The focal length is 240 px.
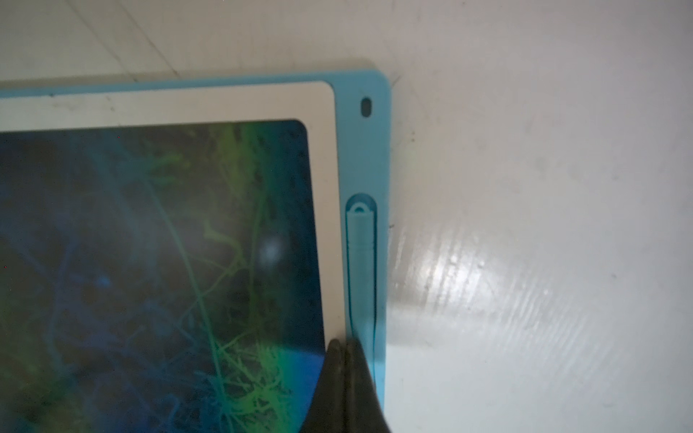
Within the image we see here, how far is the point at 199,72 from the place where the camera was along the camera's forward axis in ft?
0.232

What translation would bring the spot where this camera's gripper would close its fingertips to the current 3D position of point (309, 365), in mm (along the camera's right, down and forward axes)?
(-14, 6, 3)

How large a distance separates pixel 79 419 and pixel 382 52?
0.674 feet

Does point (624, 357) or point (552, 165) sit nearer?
point (552, 165)

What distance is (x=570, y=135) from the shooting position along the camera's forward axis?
0.236 ft

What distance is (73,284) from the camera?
0.091 metres

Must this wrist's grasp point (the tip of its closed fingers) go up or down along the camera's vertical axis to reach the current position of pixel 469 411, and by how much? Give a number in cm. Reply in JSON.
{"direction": "down", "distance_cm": 3.5}

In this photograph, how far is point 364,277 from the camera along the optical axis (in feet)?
0.274

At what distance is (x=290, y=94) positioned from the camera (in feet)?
0.219

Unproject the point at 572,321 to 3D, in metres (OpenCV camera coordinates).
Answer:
(0.088, 0.038, 0.093)

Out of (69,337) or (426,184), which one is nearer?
(426,184)

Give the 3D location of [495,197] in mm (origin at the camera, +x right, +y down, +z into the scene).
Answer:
(49, -5, 79)

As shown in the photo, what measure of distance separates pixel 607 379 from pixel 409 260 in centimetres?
10.0

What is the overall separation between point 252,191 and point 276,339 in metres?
0.056

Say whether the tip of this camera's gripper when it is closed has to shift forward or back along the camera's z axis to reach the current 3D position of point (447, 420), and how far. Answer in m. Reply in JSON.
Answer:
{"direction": "forward", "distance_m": 0.019}

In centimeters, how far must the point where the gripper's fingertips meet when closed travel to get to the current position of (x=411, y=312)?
3.0

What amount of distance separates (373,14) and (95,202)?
0.103m

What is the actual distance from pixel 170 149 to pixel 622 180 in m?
0.140

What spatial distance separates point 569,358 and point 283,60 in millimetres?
149

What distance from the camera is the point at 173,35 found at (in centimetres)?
6.8

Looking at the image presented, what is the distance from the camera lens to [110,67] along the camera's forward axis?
0.071 meters

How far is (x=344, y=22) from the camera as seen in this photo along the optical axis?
6.6 centimetres

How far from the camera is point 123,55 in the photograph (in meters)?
0.070

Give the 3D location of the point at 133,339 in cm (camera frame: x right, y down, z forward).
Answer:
(-8.7, 4.8, 9.9)
